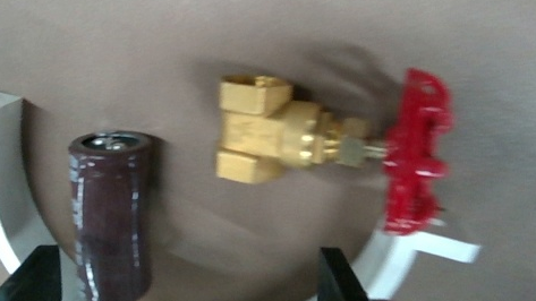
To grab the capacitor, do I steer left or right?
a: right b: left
b: left
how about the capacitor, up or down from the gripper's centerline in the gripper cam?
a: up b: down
a: up
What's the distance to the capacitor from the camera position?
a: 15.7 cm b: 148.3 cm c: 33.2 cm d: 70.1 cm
a: 15.7 cm
